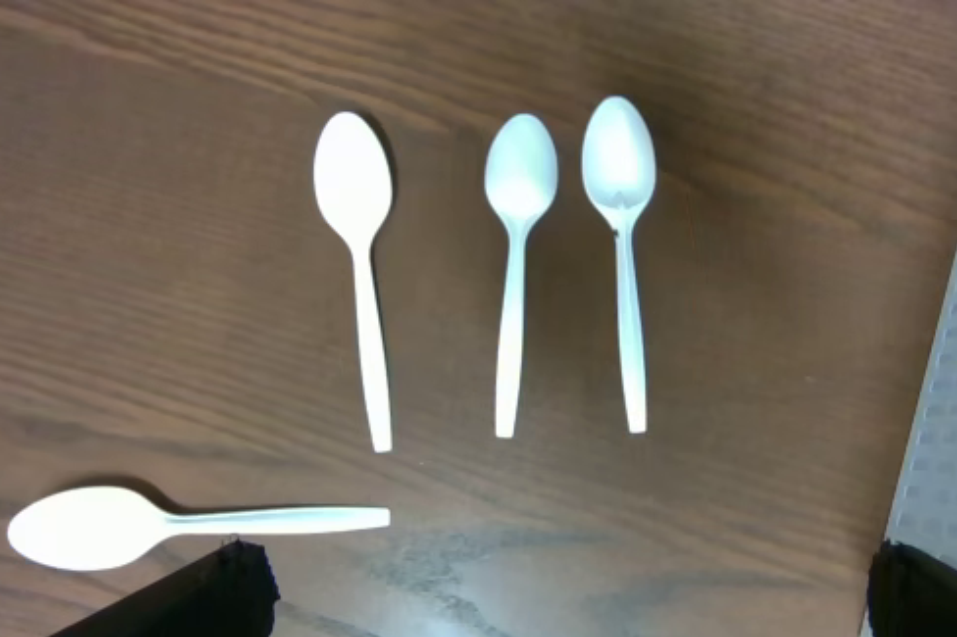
Input: Quick check: fingertips to the white spoon seen at (91, 528), along the approach axis, how far in inches? Just the number.
Output: 6.3
Input: sideways offset the white spoon seen at (91, 528) vs gripper
In inches, please.
Output: left by 8.8
